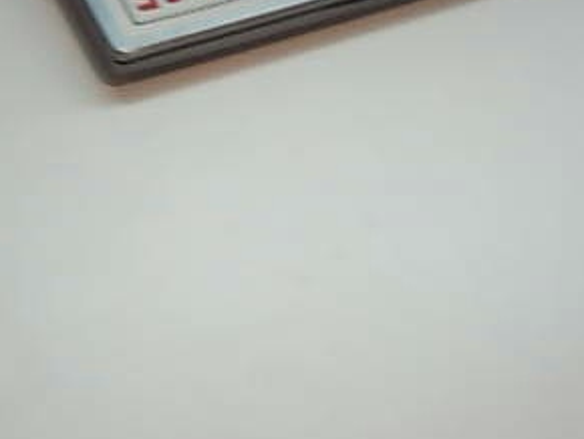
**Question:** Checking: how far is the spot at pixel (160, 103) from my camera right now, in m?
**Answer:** 0.367 m

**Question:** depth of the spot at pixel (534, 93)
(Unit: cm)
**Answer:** 40.6 cm

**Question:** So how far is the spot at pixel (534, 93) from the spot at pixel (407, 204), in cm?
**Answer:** 9.0 cm

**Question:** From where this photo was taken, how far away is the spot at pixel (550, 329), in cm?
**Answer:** 33.9 cm

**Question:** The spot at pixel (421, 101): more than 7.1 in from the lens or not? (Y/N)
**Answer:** Y

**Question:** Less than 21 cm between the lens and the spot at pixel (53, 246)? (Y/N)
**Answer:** N

